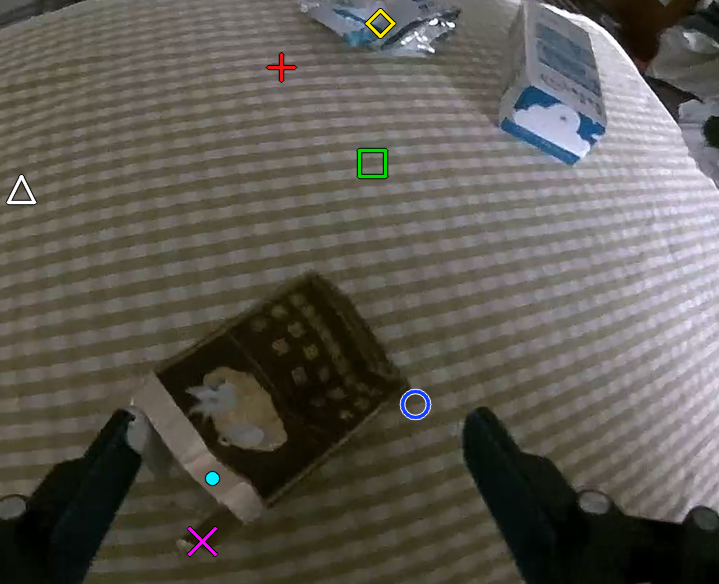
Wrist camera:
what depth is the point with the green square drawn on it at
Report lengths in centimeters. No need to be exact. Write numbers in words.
Nineteen centimetres
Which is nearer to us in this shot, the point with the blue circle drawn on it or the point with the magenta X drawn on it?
The point with the magenta X drawn on it
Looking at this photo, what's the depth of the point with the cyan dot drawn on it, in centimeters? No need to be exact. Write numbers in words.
Ten centimetres
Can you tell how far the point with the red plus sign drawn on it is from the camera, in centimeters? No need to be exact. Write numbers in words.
Twenty centimetres
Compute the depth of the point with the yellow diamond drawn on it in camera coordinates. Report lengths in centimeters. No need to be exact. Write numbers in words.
Nineteen centimetres
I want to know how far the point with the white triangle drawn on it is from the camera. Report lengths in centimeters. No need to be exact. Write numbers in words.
Fifteen centimetres
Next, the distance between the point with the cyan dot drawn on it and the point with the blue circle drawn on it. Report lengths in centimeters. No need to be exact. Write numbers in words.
Eight centimetres
